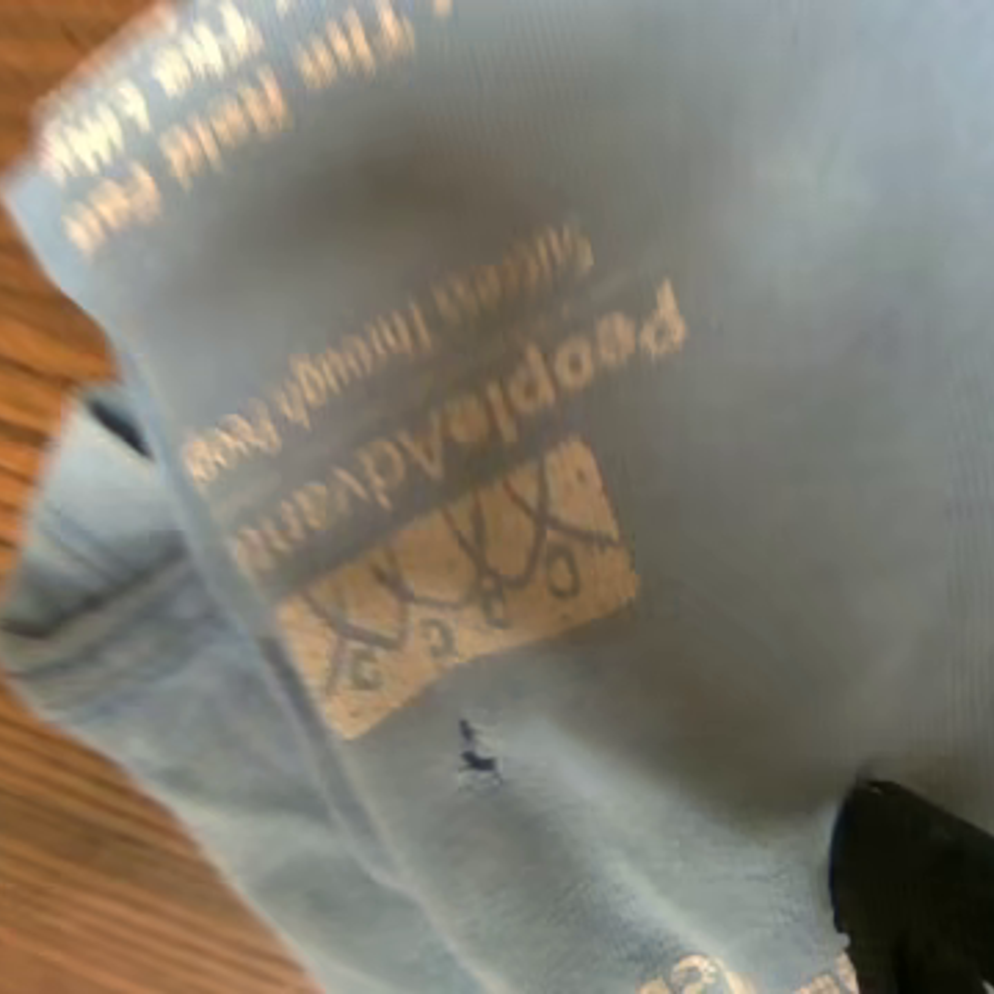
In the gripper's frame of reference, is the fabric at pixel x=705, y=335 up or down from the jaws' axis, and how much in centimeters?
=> That's 4.9 cm up, gripper frame.
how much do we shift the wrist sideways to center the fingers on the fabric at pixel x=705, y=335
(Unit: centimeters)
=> Should be 2.8 cm right.
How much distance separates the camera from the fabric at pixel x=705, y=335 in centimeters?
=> The depth is 8.3 cm.
